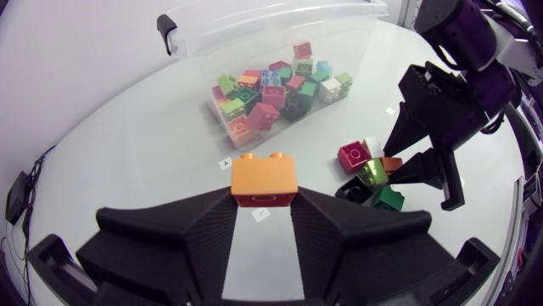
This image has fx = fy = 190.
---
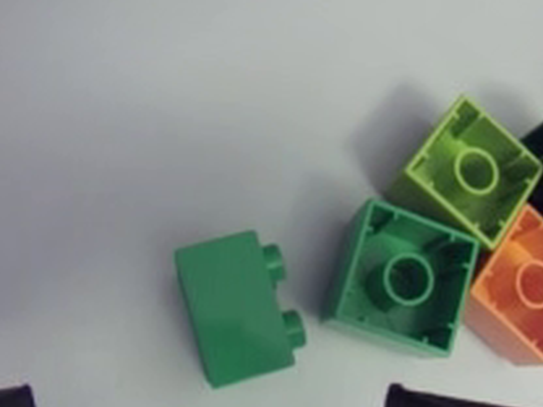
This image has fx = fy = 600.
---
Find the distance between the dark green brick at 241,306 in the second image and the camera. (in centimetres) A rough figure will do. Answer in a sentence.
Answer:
Along the camera's viewing axis, the dark green brick at 241,306 in the second image is 13 centimetres out.
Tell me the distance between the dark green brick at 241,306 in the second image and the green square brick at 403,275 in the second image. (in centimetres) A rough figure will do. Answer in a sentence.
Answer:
A straight line from the dark green brick at 241,306 in the second image to the green square brick at 403,275 in the second image would be 5 centimetres long.
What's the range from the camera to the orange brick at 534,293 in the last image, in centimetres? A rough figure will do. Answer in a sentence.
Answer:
The camera is separated from the orange brick at 534,293 in the last image by 15 centimetres.
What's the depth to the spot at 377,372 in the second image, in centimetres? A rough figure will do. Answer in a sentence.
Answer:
The spot at 377,372 in the second image is at a depth of 16 centimetres.
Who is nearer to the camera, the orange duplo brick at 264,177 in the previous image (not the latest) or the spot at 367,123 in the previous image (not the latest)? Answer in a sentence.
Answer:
Comparing the orange duplo brick at 264,177 in the previous image (not the latest) and the spot at 367,123 in the previous image (not the latest), the smaller distance from the camera belongs to the orange duplo brick at 264,177 in the previous image (not the latest).
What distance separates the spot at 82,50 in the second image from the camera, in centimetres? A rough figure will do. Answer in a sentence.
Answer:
The scene depth at the spot at 82,50 in the second image is 17 centimetres.
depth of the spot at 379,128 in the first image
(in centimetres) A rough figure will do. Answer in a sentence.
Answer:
The camera sees the spot at 379,128 in the first image at a depth of 27 centimetres.
